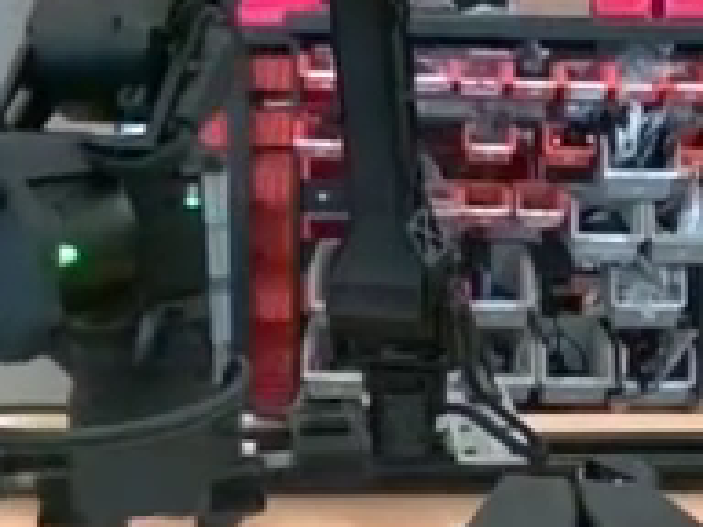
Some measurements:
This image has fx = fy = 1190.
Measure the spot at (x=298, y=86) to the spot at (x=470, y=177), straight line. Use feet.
~1.4 ft
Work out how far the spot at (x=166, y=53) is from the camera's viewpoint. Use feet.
~1.5 ft
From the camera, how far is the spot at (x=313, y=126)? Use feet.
~8.3 ft
